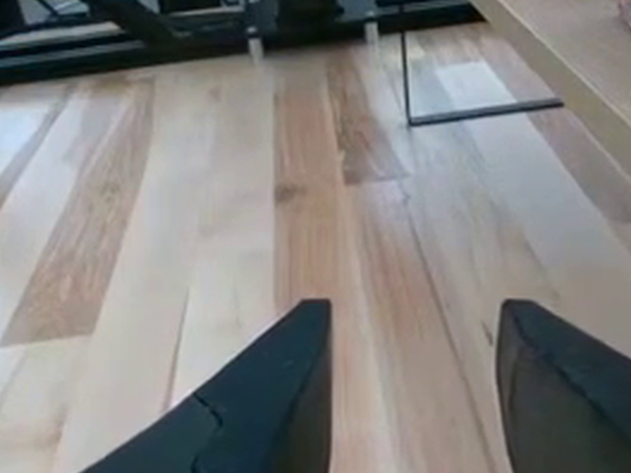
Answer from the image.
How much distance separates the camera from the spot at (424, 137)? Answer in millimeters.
Its depth is about 493 millimeters.
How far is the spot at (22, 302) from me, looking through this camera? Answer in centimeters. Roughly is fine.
Roughly 39 centimeters.
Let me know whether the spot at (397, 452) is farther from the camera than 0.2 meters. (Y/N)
Y
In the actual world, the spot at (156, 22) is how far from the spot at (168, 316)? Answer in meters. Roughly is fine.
My estimate is 0.43 meters.
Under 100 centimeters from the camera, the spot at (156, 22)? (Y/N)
Y
